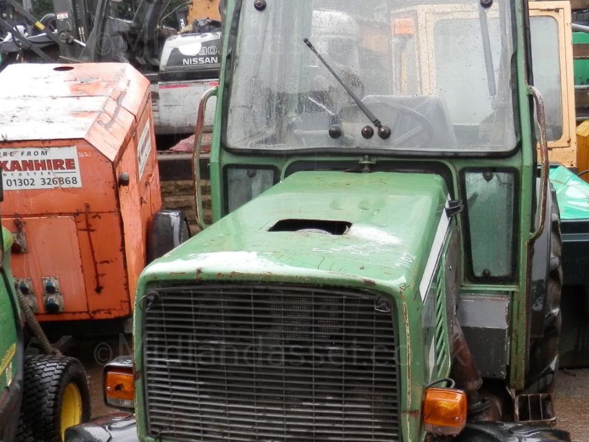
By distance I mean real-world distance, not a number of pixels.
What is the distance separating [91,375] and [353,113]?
367 centimetres

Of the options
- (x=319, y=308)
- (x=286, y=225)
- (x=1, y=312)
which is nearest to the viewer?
(x=319, y=308)

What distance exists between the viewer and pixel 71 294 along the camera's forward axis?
5572 mm

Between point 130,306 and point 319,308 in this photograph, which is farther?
point 130,306

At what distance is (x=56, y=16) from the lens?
1017 cm

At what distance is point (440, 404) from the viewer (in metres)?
2.38

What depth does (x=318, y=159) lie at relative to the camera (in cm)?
341

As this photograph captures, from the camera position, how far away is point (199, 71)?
915 cm

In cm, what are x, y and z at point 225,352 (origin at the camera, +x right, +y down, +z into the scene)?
(-17, 32, 234)

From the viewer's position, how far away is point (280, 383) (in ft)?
7.66

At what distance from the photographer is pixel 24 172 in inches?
213

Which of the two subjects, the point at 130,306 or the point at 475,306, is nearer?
the point at 475,306

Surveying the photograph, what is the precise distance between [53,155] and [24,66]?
4.07ft

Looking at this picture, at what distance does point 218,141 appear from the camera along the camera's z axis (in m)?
3.54

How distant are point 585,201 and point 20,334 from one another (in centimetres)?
356

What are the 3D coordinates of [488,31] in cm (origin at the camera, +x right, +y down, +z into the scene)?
(69, -67, 342)

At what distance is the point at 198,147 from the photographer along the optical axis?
3.46 m

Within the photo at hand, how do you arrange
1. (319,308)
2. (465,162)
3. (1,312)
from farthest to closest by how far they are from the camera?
1. (1,312)
2. (465,162)
3. (319,308)

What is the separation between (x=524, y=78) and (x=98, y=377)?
13.2 ft

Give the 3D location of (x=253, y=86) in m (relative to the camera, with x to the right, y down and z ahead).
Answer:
(-0.14, -0.48, 3.52)

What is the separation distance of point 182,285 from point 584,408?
12.7 feet

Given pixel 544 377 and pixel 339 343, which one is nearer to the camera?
pixel 339 343

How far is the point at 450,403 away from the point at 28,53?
9656 millimetres
